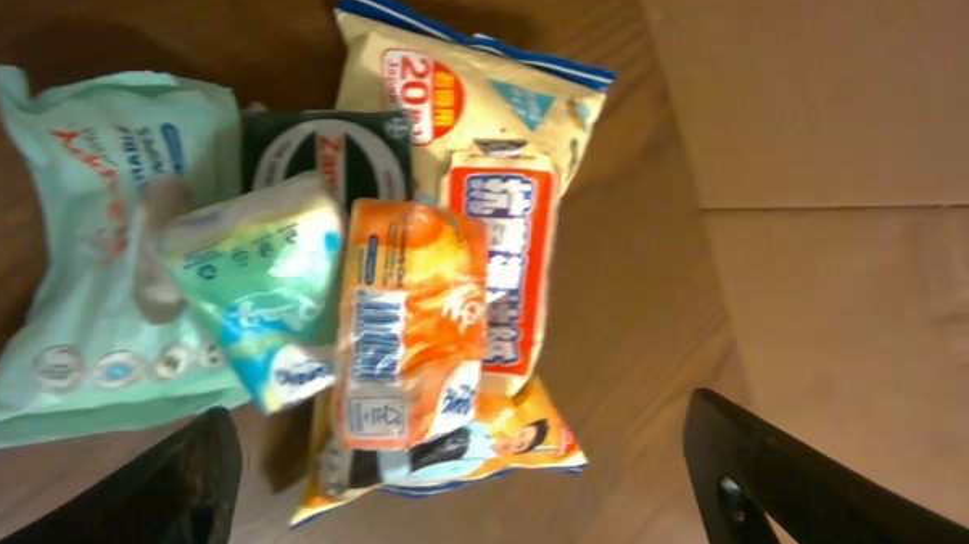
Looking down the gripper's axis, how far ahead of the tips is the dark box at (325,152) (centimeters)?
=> 9.7 cm
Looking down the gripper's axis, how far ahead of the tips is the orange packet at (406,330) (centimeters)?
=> 6.2 cm
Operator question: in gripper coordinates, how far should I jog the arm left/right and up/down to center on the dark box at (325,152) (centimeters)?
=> Left: 4.1 cm and up: 3.1 cm
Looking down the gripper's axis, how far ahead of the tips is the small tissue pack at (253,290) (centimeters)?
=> 6.5 cm
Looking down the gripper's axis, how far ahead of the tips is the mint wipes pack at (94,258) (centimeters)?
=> 7.2 cm
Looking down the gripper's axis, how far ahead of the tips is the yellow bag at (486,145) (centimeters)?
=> 14.0 cm
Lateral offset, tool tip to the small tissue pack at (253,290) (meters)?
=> Left: 0.059 m
